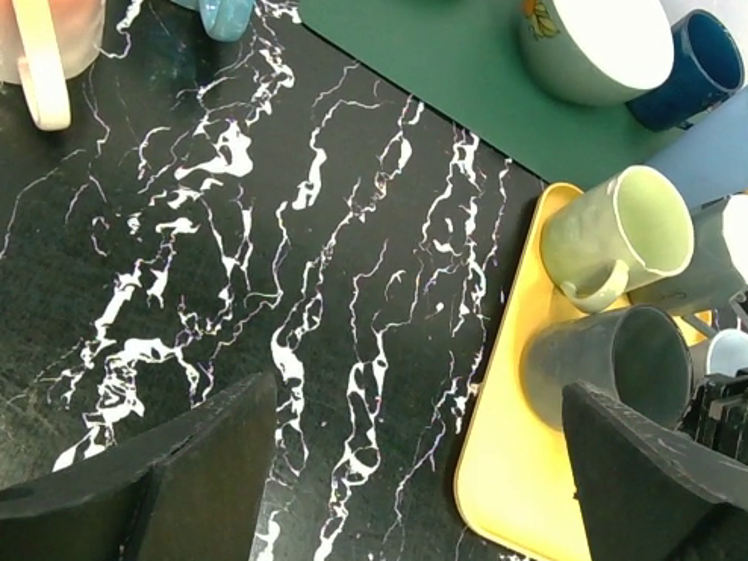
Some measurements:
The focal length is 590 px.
Imagine wiping the image blank with a sideways stroke beginning at the right border. Does the pink mug vanish ahead of the centre point? Answer in JSON. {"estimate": "no"}
If this photo were placed immediately to the right of another photo, would the yellow tray @ (514,477) be closer to the join than to this photo's outer edge? Answer in JSON. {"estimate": "no"}
Want the yellow tray @ (514,477) farther from the image centre? Push it from which side, right or left? Answer in JSON. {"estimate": "left"}
Should the camera swing left or right to bring the pink mug toward the centre of the view? Answer in JSON. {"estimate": "left"}
